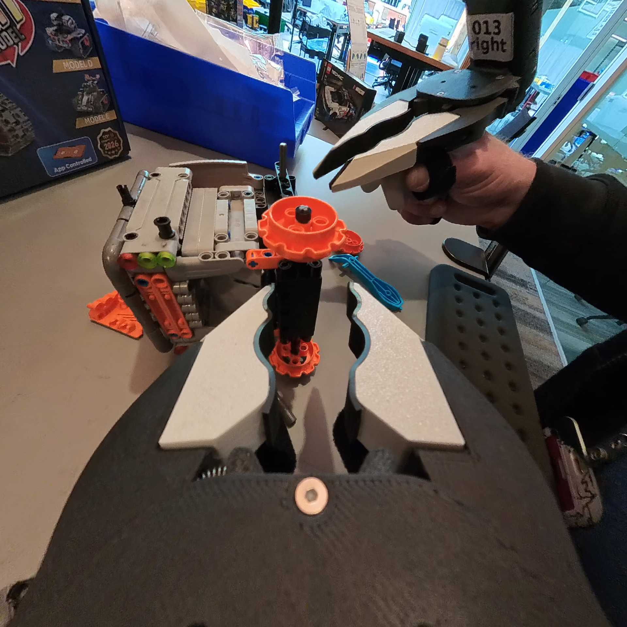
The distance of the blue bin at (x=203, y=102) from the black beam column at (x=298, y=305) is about 356 mm.
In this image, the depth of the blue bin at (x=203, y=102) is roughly 340 mm.
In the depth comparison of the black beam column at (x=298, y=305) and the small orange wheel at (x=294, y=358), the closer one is the black beam column.
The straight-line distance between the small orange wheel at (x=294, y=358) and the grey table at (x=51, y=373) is 156 mm.
